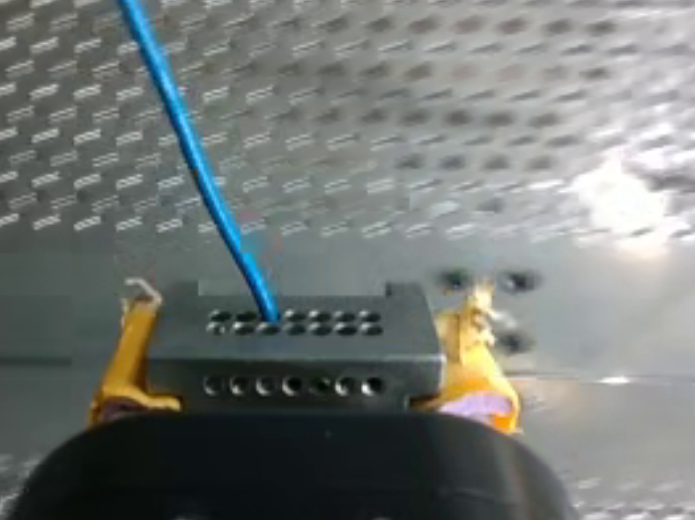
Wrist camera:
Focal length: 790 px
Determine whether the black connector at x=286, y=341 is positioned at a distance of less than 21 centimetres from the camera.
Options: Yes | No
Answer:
Yes
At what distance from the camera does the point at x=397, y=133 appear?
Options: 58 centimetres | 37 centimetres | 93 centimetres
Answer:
37 centimetres
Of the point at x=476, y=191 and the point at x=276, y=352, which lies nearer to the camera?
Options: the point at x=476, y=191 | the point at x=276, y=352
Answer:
the point at x=276, y=352
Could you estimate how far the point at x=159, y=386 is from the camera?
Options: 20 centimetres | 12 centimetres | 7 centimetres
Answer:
12 centimetres
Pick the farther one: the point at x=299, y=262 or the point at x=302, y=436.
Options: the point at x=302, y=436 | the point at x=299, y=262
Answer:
the point at x=299, y=262
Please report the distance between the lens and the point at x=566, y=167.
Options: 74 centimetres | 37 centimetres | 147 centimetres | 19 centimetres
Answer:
37 centimetres
